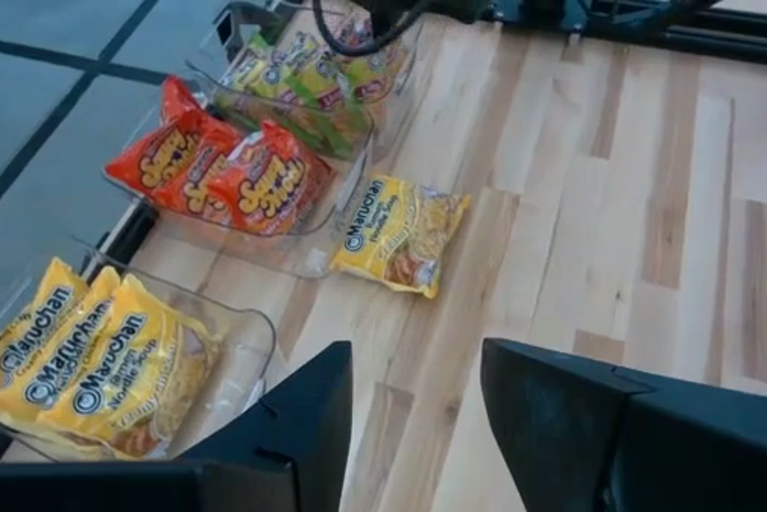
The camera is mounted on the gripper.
**Question:** Which direction and how far sideways to align the fingertips with the red-orange packet at pixel <269, 184>?
**Answer:** Left 114mm.

**Question:** How far must I push the gripper forward so the fingertips line up with the yellow packet at pixel <404, 225>?
**Answer:** 405mm.

**Question:** Tell me how much farther the gripper must advance to line up with the red-orange packet at pixel <269, 184>.
**Answer:** 403mm.

